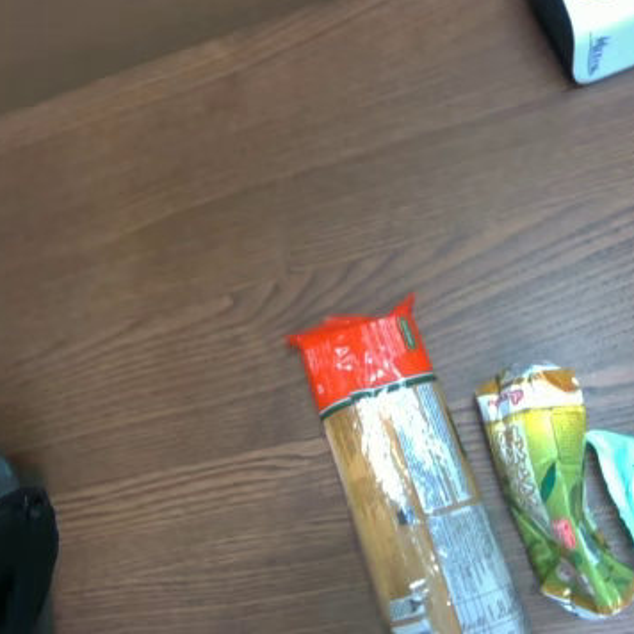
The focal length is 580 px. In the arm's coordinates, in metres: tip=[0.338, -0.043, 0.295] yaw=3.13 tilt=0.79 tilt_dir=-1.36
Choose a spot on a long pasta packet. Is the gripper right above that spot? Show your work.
Long pasta packet: pixel (437, 563)
Going straight down, the gripper lands at: (442, 506)
Error right in the image ~ -0.005 m
Error up in the image ~ -0.032 m
Image right, in the arm's axes = (cos(yaw), sin(yaw)) = (cos(3.13), sin(3.13)) = (-1.000, 0.012)
Image up, in the arm's axes = (-sin(yaw), cos(yaw)) = (-0.012, -1.000)
Move = error right * image right + error up * image up = -0.005 * (-1.000, 0.012) + (-0.032) * (-0.012, -1.000) = (0.005, 0.032) m
Target = tip + move = (0.338, -0.043) + (0.005, 0.032) = (0.343, -0.011) m
Distance to move = sqrt(0.005**2 + 0.032**2) = 0.032 m
Lined up (within 0.02 m)? 0.032 >= 0.02, so no
